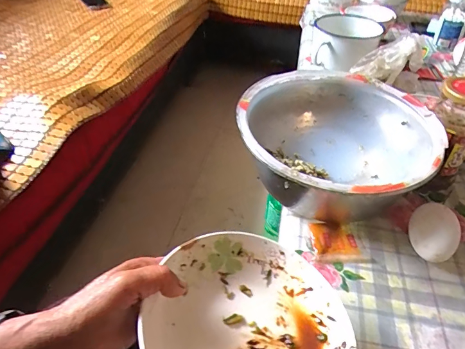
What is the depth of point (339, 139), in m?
0.441
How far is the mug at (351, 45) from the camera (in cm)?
80.6
